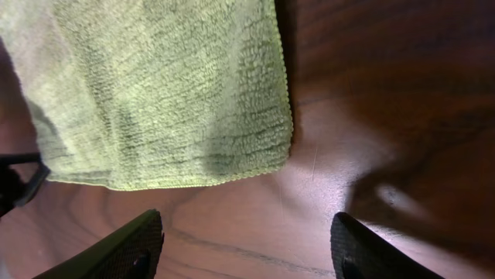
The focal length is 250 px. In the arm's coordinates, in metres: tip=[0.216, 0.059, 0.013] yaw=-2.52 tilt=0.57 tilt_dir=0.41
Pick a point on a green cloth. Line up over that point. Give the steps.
Green cloth: at (151, 74)
Spot straight below the gripper: (276, 198)
Offset right in the image: about -0.073 m
Offset up in the image: about 0.053 m
Image right, in the arm's axes = (cos(yaw), sin(yaw)) = (cos(-2.52), sin(-2.52)) = (-0.813, -0.582)
Image up, in the arm's axes = (-sin(yaw), cos(yaw)) = (0.582, -0.813)
Move = offset right * image right + offset up * image up = -0.073 * (-0.813, -0.582) + 0.053 * (0.582, -0.813) = (0.090, -0.001) m
Target = tip + move = (0.216, 0.059) + (0.090, -0.001) = (0.306, 0.058) m
Length of the move = sqrt(0.090^2 + (-0.001)^2) = 0.090 m
Lined up before the move (within 0.02 m)? 0.090 >= 0.02, so no
